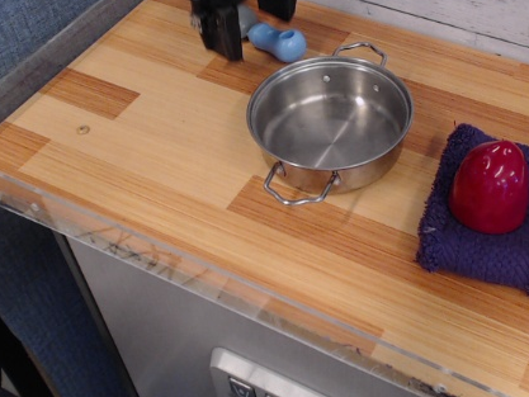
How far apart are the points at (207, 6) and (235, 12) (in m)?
0.018
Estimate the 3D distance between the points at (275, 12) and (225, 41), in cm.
6.9
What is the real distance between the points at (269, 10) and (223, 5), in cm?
7.9
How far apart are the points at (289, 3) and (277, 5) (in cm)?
1.1
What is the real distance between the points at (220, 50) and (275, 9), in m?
0.058
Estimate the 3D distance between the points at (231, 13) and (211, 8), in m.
0.013
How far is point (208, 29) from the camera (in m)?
0.515
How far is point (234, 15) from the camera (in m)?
0.491
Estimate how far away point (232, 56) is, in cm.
51.4
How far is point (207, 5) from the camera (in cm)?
48.3
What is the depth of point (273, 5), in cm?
55.3
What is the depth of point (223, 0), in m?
0.486
